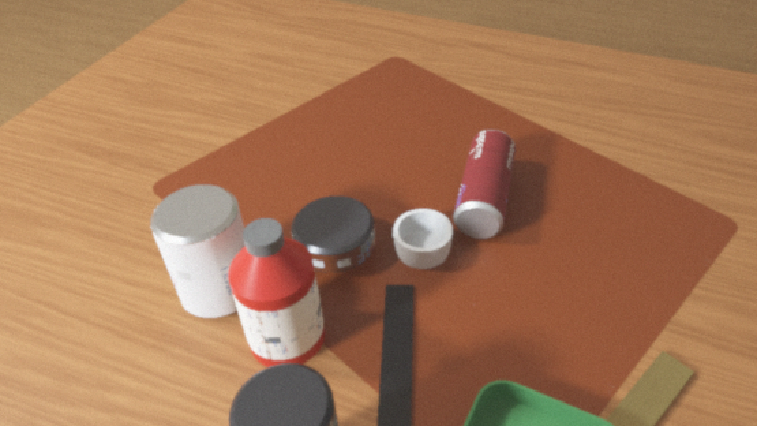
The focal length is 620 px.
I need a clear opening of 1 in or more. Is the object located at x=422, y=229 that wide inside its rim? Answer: yes
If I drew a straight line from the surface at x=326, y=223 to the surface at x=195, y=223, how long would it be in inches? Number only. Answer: 6
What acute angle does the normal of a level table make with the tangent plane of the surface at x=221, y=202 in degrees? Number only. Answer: 90
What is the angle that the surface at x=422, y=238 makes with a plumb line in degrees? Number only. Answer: 89
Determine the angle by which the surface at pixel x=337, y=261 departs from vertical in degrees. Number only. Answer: 0
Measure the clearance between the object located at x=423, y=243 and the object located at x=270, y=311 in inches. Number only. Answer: 4
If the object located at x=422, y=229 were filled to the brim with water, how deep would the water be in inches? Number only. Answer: 1
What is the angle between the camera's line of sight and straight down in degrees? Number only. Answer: 46
